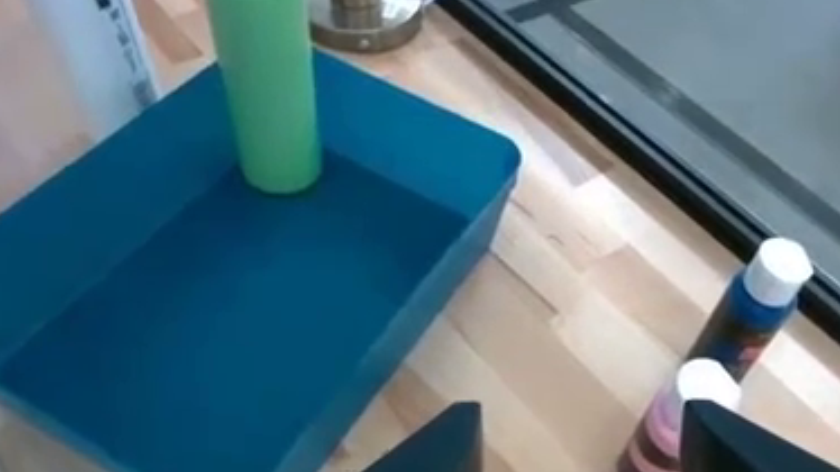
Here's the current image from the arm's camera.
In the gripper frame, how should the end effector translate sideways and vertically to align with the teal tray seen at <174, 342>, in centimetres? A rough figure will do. It's 20 centimetres left and 9 centimetres down.
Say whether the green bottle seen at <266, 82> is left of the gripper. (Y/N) Y
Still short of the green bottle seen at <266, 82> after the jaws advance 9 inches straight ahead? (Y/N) Y
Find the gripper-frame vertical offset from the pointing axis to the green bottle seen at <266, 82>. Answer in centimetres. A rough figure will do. Shift 3 centimetres up.
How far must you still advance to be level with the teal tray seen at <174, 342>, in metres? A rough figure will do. The teal tray seen at <174, 342>: 0.26 metres.
